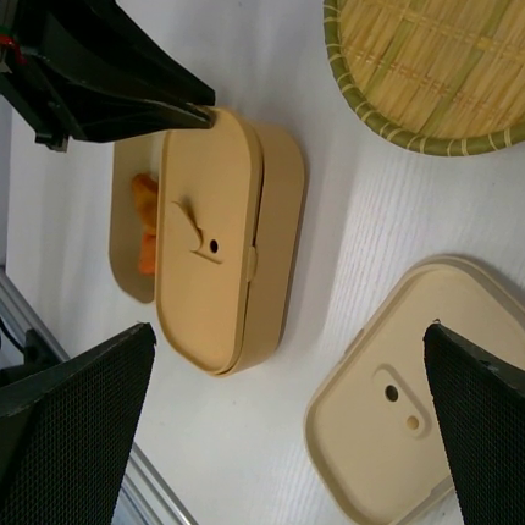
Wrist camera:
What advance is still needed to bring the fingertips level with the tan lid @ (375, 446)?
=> 2.7 cm
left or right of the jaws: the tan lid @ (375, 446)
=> right
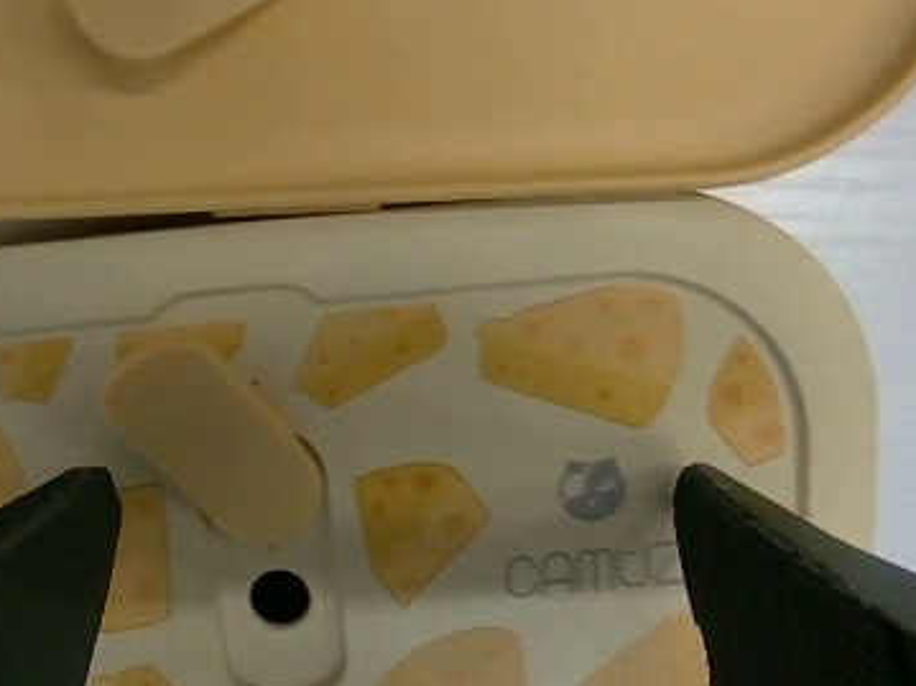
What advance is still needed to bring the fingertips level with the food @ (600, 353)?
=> 1.4 cm
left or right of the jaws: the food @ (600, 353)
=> right
